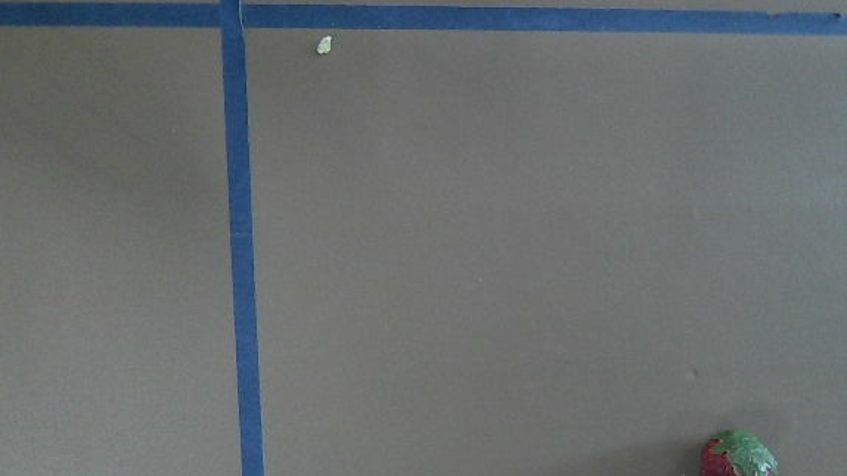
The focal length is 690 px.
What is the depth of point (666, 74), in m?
0.302
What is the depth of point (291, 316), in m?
0.307
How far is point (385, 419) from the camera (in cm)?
31.6
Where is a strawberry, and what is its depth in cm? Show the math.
Pixel: (740, 466)
Endpoints: (701, 466), (776, 466)
Size in the image = 776 - 701 = 75 px
Real size ≈ 3.3 cm
Depth = focal length × real size / size in the image = 690 × 3.3 / 75 = 30.4 cm
